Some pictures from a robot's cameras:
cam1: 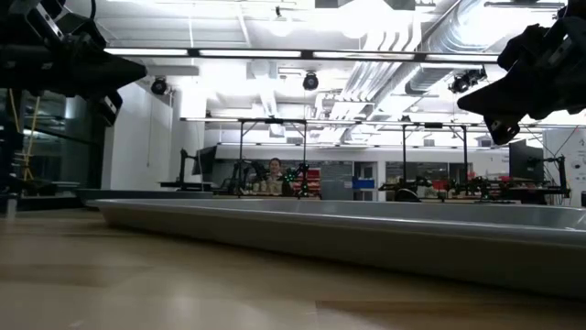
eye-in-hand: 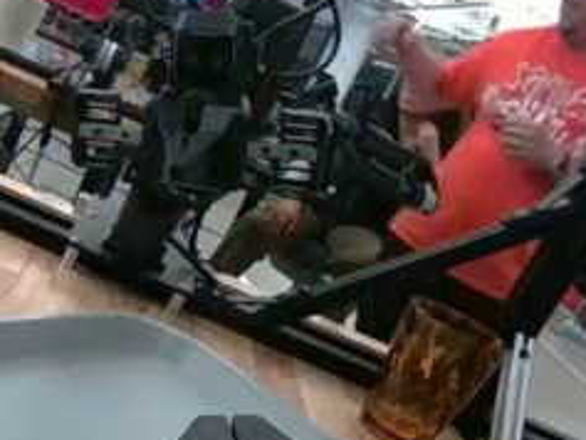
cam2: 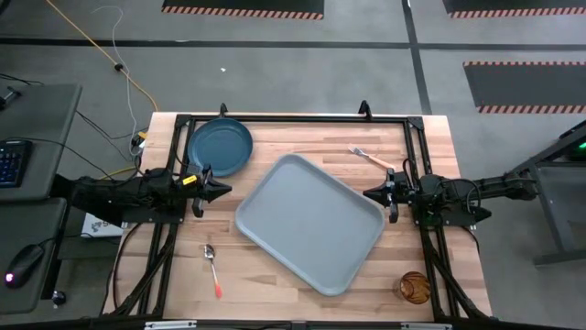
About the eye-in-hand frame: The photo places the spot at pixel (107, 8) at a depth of 2175mm.
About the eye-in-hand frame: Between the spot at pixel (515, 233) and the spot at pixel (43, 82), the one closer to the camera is the spot at pixel (515, 233).
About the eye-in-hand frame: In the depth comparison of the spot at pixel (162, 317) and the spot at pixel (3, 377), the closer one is the spot at pixel (3, 377).
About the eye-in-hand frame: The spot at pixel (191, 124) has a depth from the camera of 569mm.
